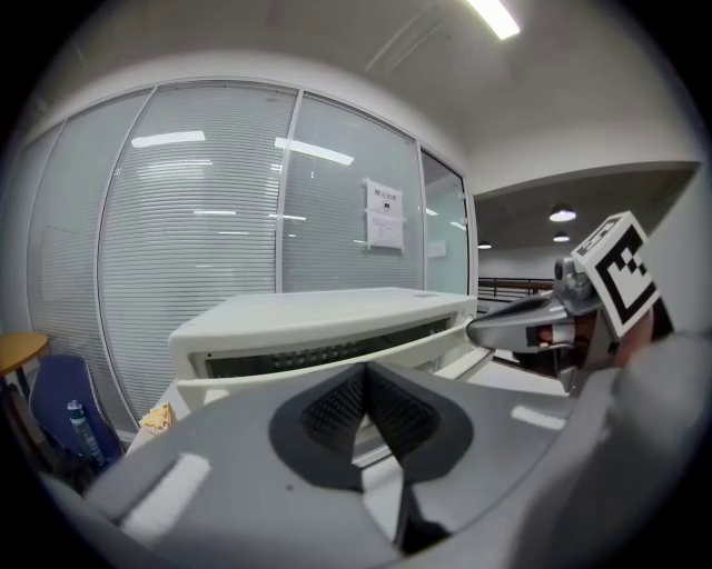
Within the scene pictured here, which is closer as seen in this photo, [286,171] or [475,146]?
[286,171]

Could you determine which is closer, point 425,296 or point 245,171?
point 425,296

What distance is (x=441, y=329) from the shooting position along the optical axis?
10.02 inches

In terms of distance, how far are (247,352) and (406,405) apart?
0.124 metres

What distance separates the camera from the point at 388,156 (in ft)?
3.578

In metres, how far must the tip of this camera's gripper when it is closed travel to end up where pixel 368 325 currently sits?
0.054

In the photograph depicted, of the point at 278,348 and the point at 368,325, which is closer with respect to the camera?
the point at 278,348

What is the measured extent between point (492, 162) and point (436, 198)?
3.459ft

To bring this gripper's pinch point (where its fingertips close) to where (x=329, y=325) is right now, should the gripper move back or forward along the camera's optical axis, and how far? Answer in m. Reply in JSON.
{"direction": "forward", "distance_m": 0.035}

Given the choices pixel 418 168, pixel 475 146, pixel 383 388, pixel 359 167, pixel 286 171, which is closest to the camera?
pixel 383 388

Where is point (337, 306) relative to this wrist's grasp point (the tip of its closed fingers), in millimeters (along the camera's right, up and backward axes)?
(-31, 22, -104)

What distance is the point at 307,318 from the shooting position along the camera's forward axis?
15.4 cm

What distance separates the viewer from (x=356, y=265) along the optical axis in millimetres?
1006

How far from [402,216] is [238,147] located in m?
1.122

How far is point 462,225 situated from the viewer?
1.727m

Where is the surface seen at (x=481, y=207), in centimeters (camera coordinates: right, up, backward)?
(308.0, 183.9, -333.3)

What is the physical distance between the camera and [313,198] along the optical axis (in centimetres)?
85.9

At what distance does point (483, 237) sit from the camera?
4673 millimetres

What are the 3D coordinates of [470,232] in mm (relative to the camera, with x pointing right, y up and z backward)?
(1338, 577, -1691)

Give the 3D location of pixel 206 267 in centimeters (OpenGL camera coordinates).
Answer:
(-69.4, 6.9, -62.5)

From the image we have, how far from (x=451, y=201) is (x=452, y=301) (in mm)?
1906

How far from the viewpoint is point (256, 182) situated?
0.708 meters

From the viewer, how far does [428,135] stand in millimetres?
1310

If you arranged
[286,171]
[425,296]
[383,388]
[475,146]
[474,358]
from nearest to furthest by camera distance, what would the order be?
[383,388] < [474,358] < [425,296] < [286,171] < [475,146]

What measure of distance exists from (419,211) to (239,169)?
50.02 inches

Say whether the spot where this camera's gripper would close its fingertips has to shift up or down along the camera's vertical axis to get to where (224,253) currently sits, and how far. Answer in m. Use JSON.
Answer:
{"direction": "up", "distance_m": 0.186}

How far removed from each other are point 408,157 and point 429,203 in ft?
1.543
